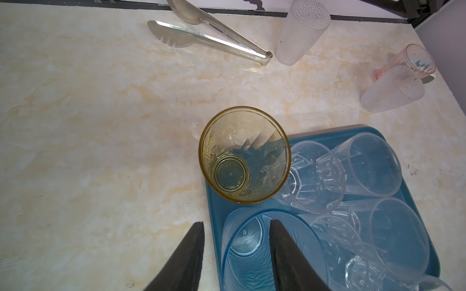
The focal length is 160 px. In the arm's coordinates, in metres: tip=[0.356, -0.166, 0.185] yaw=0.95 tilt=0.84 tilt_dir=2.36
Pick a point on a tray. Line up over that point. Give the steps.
Tray: pixel (214, 209)
Going straight down, the gripper lands at: (215, 214)
Gap right in the image ≈ -0.002 m
Gap up in the image ≈ 0.007 m
Image right, in the arm's axes = (cos(yaw), sin(yaw)) = (cos(0.95), sin(0.95)) = (0.582, 0.813)
Image up, in the arm's axes = (-sin(yaw), cos(yaw)) = (-0.813, 0.582)
Move = gap right · image right + gap up · image up = -0.002 · (0.582, 0.813) + 0.007 · (-0.813, 0.582) = (-0.007, 0.002) m
Target = tip + move = (0.356, -0.166) + (-0.007, 0.002) = (0.349, -0.164) m
Length of the move = √((-0.007)² + 0.002²) = 0.007 m
Lined up to begin with (within 0.02 m)? 0.007 < 0.02, so yes
